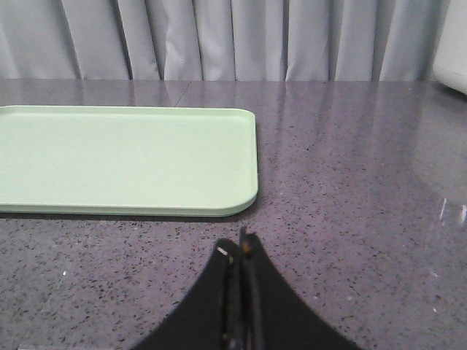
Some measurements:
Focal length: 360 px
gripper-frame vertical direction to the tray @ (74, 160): down
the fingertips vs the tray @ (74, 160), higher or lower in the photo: lower
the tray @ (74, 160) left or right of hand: left
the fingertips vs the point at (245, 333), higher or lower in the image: higher
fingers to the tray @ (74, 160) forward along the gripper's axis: 25.8 centimeters
